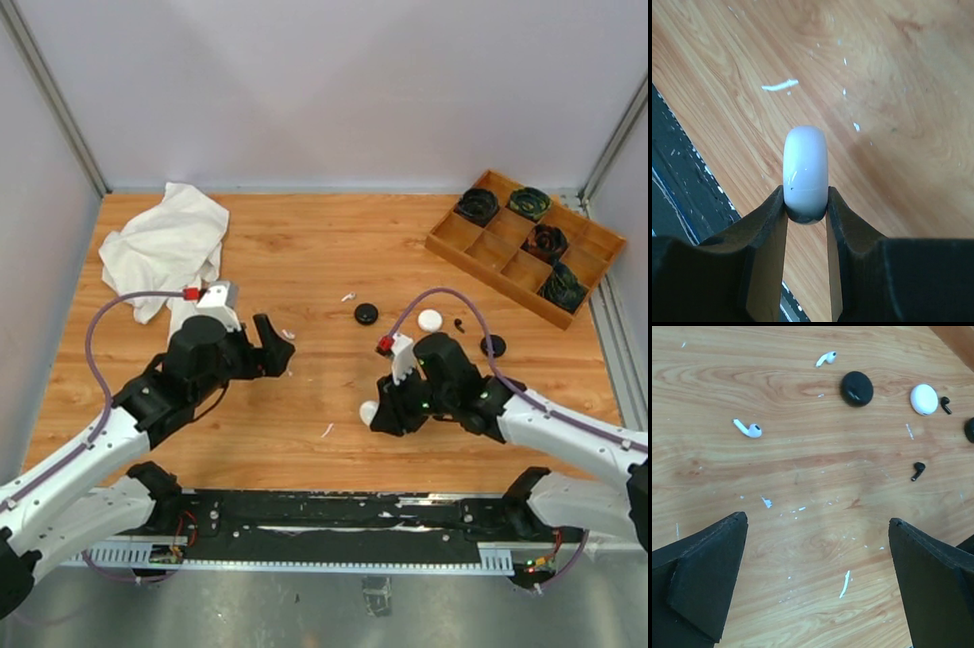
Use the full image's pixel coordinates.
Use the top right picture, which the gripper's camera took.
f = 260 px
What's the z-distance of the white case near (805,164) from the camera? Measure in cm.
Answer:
~11.2cm
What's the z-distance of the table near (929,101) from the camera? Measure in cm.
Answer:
~16.3cm
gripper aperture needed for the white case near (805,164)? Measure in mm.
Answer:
~20mm
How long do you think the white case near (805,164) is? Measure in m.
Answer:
~0.045m
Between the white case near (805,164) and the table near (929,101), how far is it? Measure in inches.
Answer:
~3.9in
